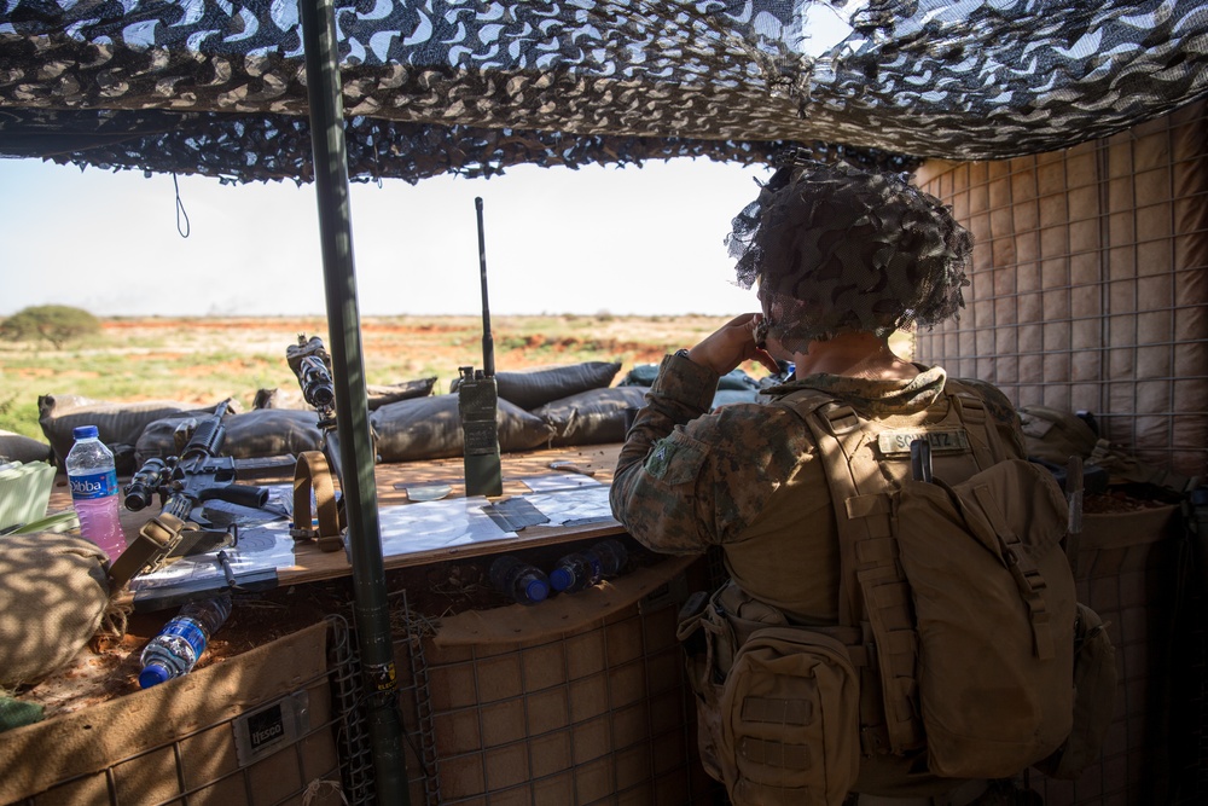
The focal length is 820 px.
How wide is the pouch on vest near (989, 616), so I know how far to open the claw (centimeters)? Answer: 24.6 centimeters
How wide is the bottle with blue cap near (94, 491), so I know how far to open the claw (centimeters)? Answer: 7.2 centimeters
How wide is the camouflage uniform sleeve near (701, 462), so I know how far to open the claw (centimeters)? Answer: 21.2 centimeters
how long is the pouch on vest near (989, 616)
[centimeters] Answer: 37.3 centimeters
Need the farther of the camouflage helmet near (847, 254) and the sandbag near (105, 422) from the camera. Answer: The sandbag
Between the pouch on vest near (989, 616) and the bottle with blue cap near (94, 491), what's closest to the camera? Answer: The pouch on vest
